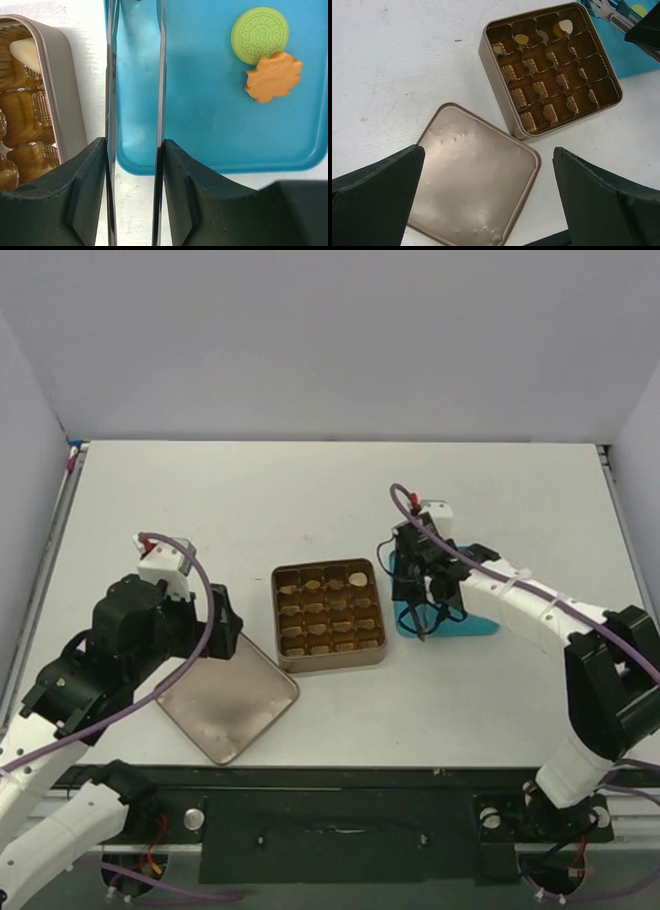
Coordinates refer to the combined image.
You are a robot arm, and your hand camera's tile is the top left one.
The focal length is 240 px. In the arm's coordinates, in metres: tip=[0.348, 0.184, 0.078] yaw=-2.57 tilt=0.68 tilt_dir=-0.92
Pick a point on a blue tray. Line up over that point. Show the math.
Blue tray: pixel (215, 131)
Spot straight below the gripper: (140, 119)
Offset right in the picture ~ 0.068 m
Offset up in the picture ~ -0.011 m
Picture right, in the arm's axes = (cos(yaw), sin(yaw)) = (cos(-2.57), sin(-2.57)) = (-0.841, -0.541)
Picture up, in the arm's axes = (-sin(yaw), cos(yaw)) = (0.541, -0.841)
Move = offset right * picture right + offset up * picture up = 0.068 * (-0.841, -0.541) + (-0.011) * (0.541, -0.841) = (-0.063, -0.028) m
New position = tip + move = (0.348, 0.184) + (-0.063, -0.028) = (0.285, 0.156) m
Length of the move = sqrt((-0.063)**2 + (-0.028)**2) = 0.069 m
Lined up to begin with (within 0.02 m)? 0.069 >= 0.02, so no
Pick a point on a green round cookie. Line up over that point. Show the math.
Green round cookie: pixel (259, 35)
Spot straight below the gripper: (140, 119)
Offset right in the picture ~ 0.095 m
Offset up in the picture ~ 0.071 m
Picture right, in the arm's axes = (cos(yaw), sin(yaw)) = (cos(-2.57), sin(-2.57)) = (-0.841, -0.541)
Picture up, in the arm's axes = (-sin(yaw), cos(yaw)) = (0.541, -0.841)
Move = offset right * picture right + offset up * picture up = 0.095 * (-0.841, -0.541) + 0.071 * (0.541, -0.841) = (-0.041, -0.111) m
New position = tip + move = (0.348, 0.184) + (-0.041, -0.111) = (0.307, 0.073) m
Length of the move = sqrt((-0.041)**2 + (-0.111)**2) = 0.118 m
Lined up to begin with (within 0.02 m)? 0.118 >= 0.02, so no
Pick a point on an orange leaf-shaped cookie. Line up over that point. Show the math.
Orange leaf-shaped cookie: pixel (273, 77)
Spot straight below the gripper: (140, 119)
Offset right in the picture ~ 0.105 m
Offset up in the picture ~ 0.038 m
Picture right, in the arm's axes = (cos(yaw), sin(yaw)) = (cos(-2.57), sin(-2.57)) = (-0.841, -0.541)
Picture up, in the arm's axes = (-sin(yaw), cos(yaw)) = (0.541, -0.841)
Move = offset right * picture right + offset up * picture up = 0.105 * (-0.841, -0.541) + 0.038 * (0.541, -0.841) = (-0.068, -0.089) m
New position = tip + move = (0.348, 0.184) + (-0.068, -0.089) = (0.280, 0.095) m
Length of the move = sqrt((-0.068)**2 + (-0.089)**2) = 0.112 m
Lined up to begin with (within 0.02 m)? 0.112 >= 0.02, so no
